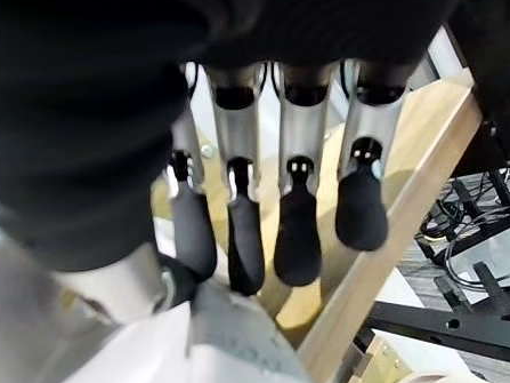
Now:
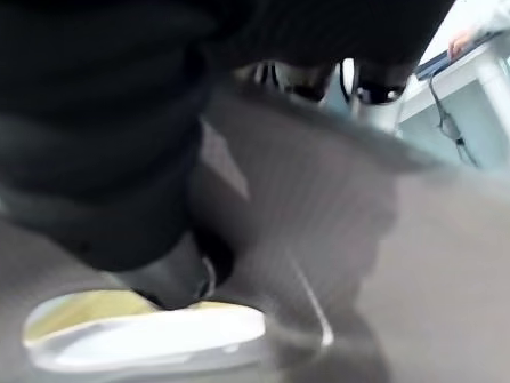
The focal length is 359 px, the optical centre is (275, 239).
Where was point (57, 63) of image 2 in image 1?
on the gripper
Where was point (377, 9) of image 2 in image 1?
on the gripper
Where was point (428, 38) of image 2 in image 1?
on the gripper
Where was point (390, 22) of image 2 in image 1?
on the gripper
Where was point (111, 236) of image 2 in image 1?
on the gripper
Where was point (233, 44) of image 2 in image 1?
on the gripper
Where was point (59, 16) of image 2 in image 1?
on the gripper
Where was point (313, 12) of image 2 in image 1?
on the gripper
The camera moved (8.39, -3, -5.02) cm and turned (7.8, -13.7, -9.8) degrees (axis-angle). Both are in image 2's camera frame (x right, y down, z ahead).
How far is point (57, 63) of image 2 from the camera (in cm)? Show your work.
Match in image 1: it moves with the camera, so can't triangulate
Depth ≈ 4.5 cm
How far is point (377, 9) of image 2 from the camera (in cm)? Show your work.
Match in image 1: it moves with the camera, so can't triangulate
Depth ≈ 6.3 cm
